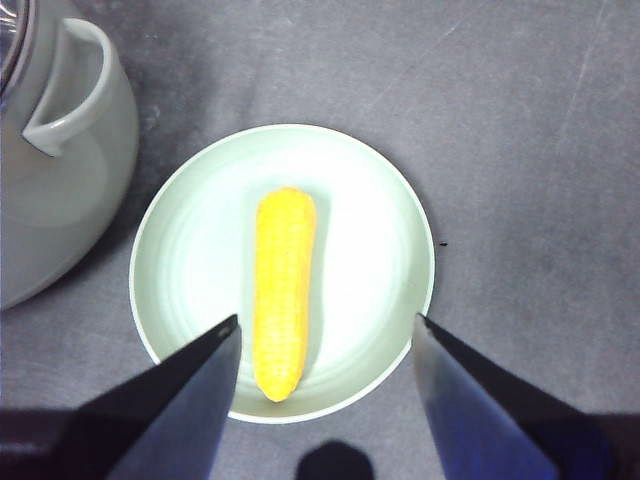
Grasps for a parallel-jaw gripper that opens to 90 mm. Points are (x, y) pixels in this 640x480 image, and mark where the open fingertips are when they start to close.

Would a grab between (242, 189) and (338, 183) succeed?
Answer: No

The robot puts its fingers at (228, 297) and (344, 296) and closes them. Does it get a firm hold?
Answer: Yes

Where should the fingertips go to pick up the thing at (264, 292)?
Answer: [[246, 293], [326, 292]]

